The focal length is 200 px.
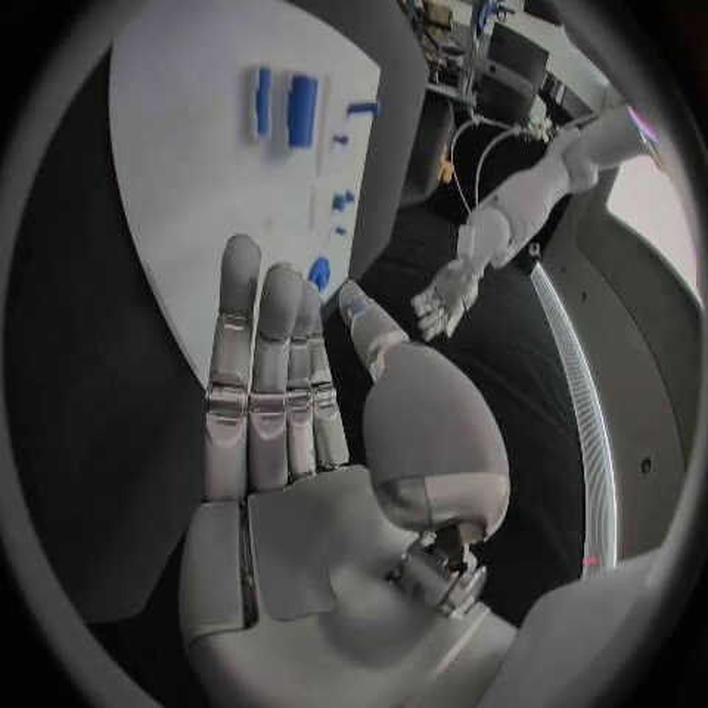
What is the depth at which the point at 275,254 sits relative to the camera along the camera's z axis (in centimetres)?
21.4

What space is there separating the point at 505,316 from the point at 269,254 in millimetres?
2049

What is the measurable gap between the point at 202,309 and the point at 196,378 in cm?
6.2

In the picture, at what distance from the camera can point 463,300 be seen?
14.57 inches

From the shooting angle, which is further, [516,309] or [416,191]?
[516,309]

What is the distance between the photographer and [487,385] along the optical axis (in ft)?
3.42

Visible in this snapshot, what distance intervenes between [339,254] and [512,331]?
1.82 meters

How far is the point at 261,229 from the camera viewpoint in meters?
0.18

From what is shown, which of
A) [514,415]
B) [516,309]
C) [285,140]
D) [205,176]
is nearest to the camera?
[205,176]

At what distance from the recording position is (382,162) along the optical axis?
0.38 meters

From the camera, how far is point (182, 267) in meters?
0.12

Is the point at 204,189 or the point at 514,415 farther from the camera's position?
the point at 514,415

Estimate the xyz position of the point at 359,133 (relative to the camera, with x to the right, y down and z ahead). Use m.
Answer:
(0.018, -0.281, 0.242)

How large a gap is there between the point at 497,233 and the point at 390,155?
30.5 centimetres

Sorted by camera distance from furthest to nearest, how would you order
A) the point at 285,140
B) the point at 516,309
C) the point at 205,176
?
the point at 516,309, the point at 285,140, the point at 205,176

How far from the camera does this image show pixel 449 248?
6.370 ft

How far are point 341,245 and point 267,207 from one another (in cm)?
22.5

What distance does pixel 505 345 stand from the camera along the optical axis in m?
1.28

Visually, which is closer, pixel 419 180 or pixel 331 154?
pixel 331 154

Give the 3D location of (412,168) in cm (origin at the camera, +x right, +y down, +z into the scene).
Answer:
(44.5, -101.8, 110.0)

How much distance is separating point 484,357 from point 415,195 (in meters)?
1.02

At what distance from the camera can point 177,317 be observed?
0.420ft

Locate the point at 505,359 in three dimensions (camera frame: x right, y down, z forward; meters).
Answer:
(1.171, 0.037, 1.201)
